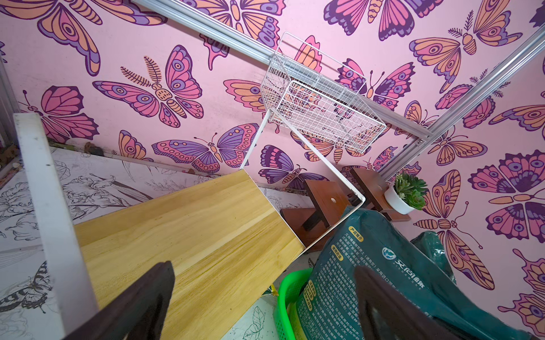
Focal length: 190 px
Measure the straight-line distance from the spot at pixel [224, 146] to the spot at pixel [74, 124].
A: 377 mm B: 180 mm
A
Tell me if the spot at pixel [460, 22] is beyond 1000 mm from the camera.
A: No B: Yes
A
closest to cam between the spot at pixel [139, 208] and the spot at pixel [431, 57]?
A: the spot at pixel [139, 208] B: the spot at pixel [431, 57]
A
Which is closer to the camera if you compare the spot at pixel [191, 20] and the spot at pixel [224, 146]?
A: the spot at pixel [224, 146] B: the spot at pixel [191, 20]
B
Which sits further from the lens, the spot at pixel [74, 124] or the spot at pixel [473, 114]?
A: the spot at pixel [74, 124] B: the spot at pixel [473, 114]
B
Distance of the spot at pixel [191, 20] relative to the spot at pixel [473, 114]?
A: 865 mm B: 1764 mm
A
